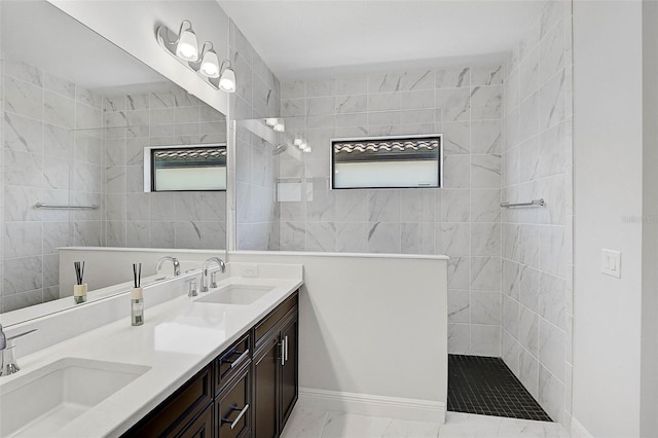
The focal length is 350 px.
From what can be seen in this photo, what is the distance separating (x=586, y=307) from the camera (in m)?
1.83

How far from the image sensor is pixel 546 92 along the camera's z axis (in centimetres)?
231

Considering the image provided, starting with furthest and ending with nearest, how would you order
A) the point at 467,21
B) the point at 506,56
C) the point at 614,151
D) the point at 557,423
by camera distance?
1. the point at 506,56
2. the point at 467,21
3. the point at 557,423
4. the point at 614,151

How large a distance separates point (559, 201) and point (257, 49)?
2523 mm

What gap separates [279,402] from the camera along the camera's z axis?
1.88m

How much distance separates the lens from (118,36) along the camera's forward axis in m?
1.54

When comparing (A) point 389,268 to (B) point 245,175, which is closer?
(A) point 389,268

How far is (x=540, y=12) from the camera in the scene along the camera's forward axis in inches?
95.0

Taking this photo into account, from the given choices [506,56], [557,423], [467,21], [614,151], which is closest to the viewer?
[614,151]

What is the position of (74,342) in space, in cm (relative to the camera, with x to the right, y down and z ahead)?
(-88, 43, 121)

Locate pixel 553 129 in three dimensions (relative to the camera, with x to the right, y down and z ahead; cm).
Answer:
(143, -57, 222)

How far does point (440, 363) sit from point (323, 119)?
199cm

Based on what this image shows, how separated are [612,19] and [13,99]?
2.41 meters

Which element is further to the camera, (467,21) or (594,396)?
(467,21)

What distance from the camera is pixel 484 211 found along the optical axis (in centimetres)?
317

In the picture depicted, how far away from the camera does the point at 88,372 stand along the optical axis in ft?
3.46

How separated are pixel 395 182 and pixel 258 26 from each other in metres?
1.60

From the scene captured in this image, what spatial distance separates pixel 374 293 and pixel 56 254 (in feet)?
5.26

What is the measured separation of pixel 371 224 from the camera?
10.3ft

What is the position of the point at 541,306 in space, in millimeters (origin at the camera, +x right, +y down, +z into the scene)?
(1441, 597, 2365)

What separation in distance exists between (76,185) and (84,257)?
275 millimetres

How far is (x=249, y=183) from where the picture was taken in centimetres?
264

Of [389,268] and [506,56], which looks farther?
[506,56]
